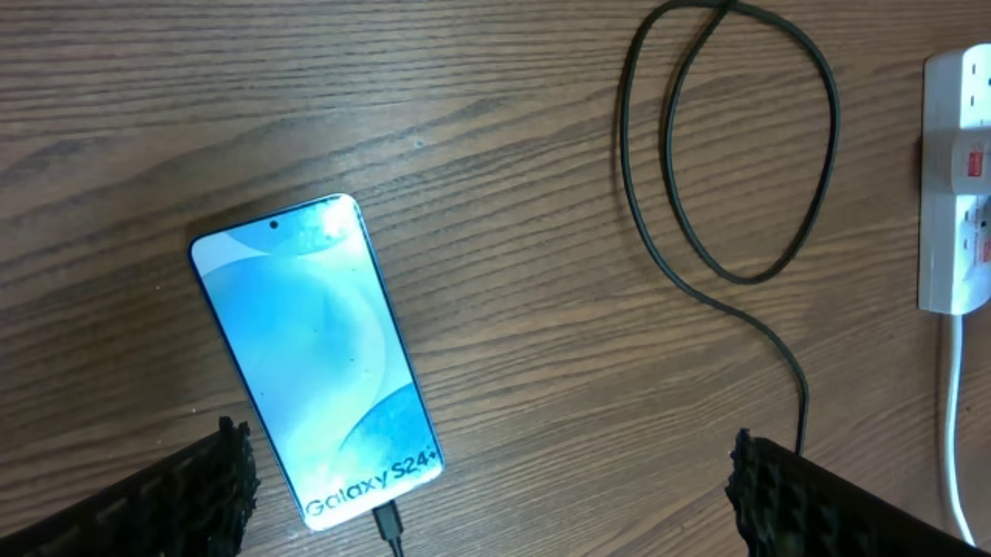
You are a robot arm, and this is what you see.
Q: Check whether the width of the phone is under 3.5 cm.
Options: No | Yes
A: No
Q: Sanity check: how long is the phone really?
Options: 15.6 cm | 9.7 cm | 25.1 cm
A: 15.6 cm
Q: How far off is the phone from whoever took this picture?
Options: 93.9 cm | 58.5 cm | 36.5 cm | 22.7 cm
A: 22.7 cm
